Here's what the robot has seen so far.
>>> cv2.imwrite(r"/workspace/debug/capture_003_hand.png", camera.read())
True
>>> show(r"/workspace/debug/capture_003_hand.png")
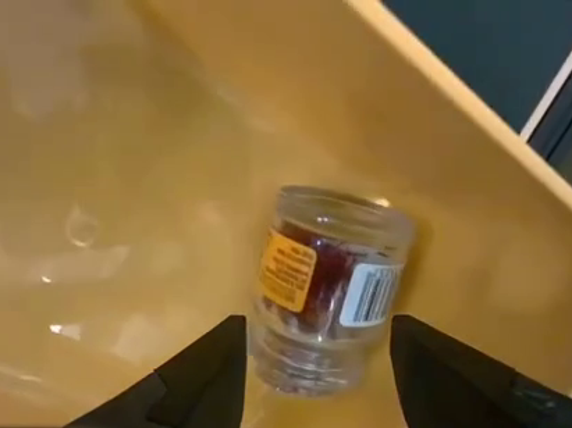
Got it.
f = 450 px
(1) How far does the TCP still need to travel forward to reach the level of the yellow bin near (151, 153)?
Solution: 3.9 cm
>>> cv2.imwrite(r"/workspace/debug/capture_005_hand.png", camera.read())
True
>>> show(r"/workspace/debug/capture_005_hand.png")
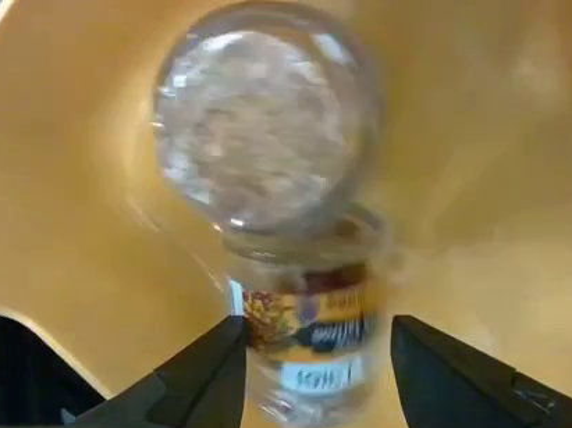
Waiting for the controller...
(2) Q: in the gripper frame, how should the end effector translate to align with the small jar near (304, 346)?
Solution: left: 0.4 cm / down: 0.3 cm
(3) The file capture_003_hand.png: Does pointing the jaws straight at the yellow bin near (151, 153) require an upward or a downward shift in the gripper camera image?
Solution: up
